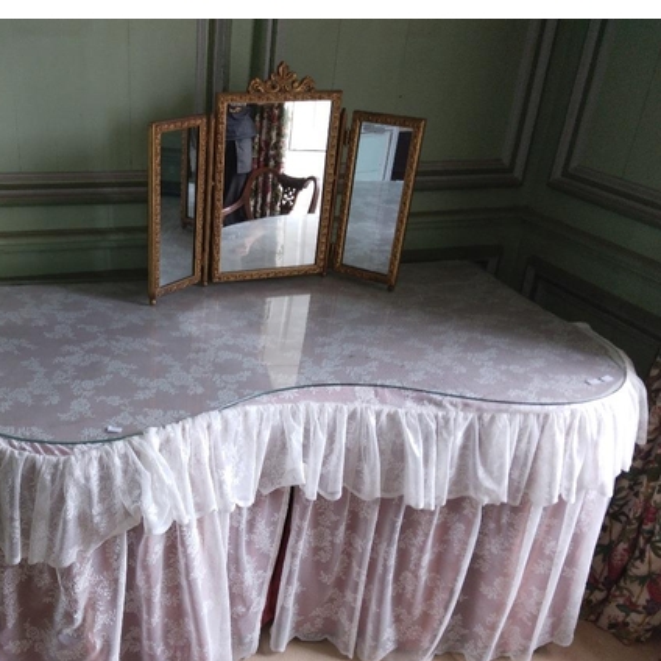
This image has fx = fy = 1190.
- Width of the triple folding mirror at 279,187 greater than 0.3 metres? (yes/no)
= yes
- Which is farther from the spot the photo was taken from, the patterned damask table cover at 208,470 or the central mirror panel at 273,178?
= central mirror panel
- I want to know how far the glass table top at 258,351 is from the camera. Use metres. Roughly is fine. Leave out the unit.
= 2.2
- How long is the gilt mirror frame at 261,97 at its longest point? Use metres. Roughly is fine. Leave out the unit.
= 0.4
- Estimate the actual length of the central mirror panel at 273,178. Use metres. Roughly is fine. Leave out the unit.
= 0.4
